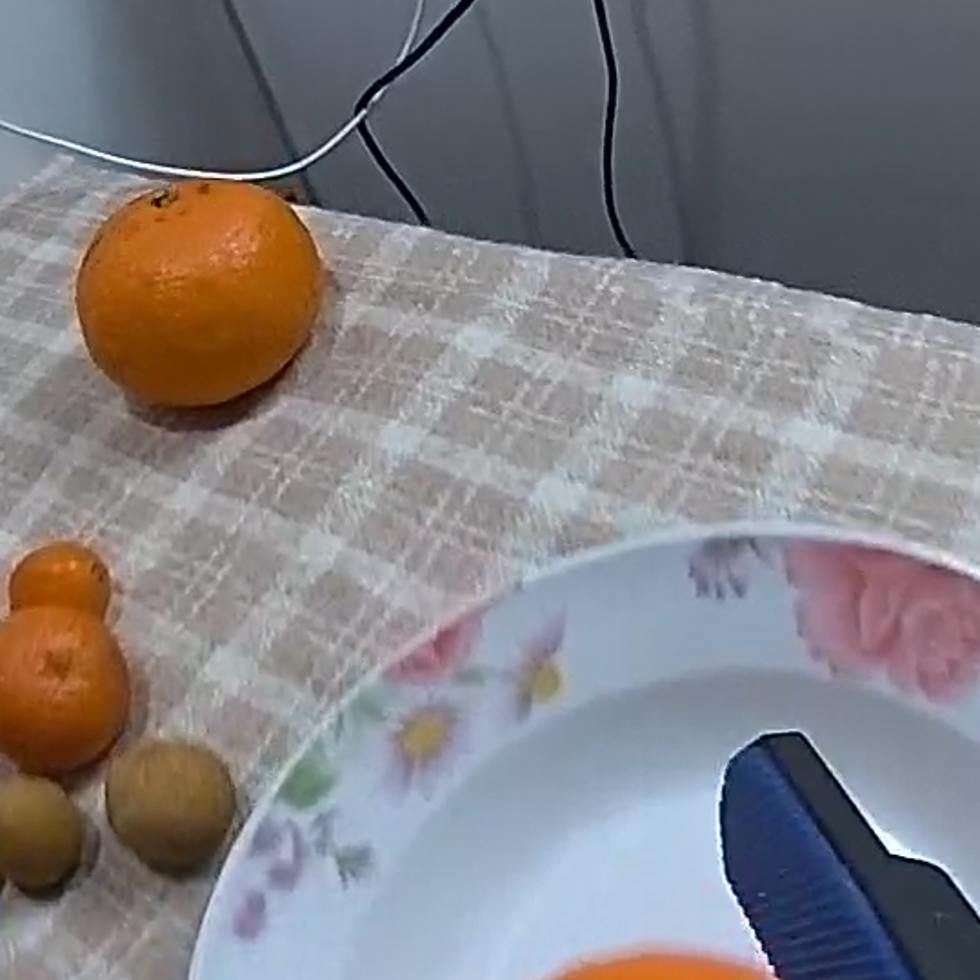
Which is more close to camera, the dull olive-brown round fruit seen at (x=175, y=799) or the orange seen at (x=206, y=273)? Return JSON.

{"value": "dull olive-brown round fruit"}

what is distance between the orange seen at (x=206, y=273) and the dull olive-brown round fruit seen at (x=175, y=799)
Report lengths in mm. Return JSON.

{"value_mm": 145}

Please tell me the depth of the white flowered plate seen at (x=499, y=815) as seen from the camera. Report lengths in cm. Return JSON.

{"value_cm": 20.4}

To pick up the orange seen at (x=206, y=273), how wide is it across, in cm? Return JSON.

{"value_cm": 7.1}

